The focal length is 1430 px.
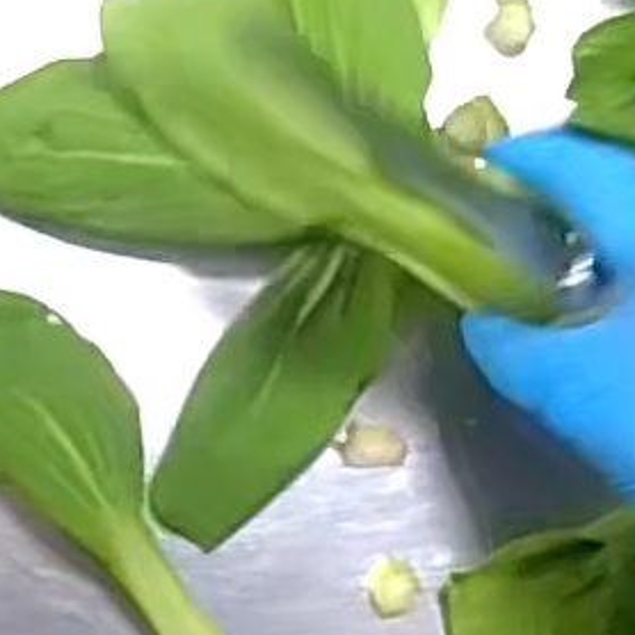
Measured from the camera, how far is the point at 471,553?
1.505 feet

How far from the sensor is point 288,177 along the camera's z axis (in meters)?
0.424

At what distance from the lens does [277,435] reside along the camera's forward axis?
440 millimetres

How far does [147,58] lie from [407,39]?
0.078m

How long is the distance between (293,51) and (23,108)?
0.087 m

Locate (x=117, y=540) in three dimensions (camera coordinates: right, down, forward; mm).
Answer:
(-59, 66, 421)

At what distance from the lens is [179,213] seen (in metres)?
0.436

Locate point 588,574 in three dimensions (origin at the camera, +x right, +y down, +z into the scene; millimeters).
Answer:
(84, 80, 448)

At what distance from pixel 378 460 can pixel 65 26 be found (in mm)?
175

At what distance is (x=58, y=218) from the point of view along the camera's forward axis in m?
0.438

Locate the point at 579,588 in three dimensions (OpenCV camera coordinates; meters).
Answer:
(0.081, 0.084, 0.449)

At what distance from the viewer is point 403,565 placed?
1.487 feet

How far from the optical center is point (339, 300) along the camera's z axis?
0.449 m

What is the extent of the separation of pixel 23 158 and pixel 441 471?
164 mm

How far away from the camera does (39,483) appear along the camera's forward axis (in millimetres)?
418

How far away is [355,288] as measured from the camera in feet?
1.479
